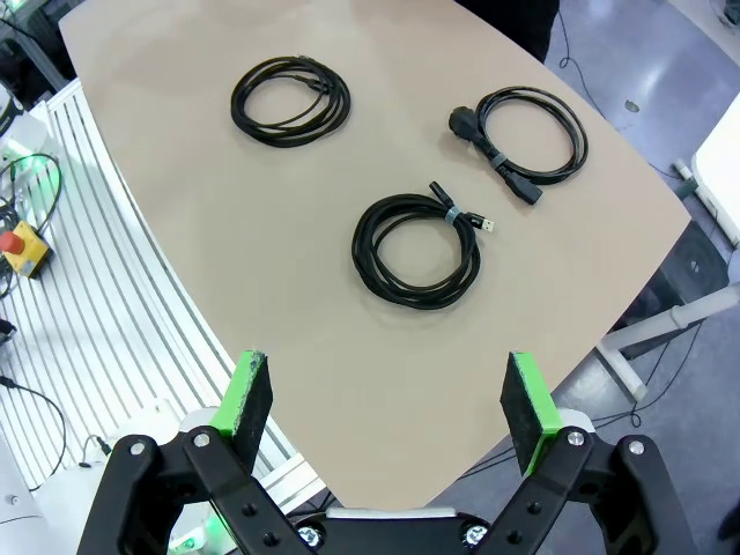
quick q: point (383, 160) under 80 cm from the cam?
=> yes
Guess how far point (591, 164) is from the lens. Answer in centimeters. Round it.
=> I'd say 49 cm.
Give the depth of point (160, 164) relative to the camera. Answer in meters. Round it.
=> Point (160, 164) sits about 0.50 m away.
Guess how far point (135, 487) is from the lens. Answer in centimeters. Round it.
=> Looks like 8 cm.
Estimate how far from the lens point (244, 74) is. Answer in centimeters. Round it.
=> The camera is 54 cm from point (244, 74).
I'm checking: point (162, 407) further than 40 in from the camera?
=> no
